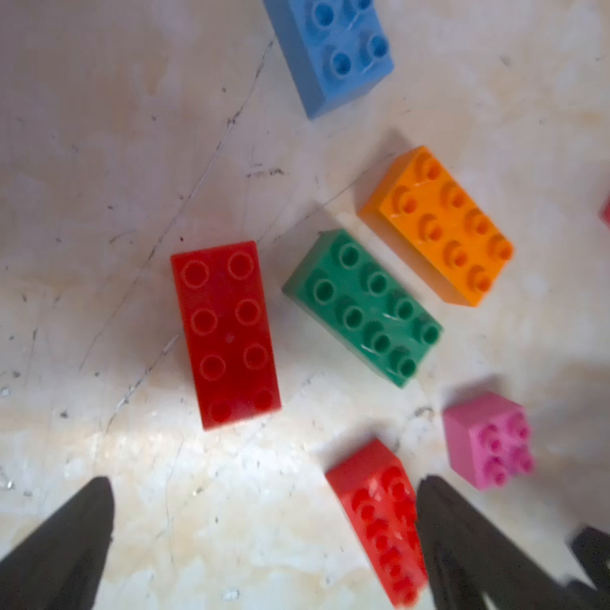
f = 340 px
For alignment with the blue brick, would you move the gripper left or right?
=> right
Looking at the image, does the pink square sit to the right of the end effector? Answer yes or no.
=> yes
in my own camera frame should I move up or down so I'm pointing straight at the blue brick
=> up
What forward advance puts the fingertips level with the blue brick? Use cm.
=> about 8.7 centimetres
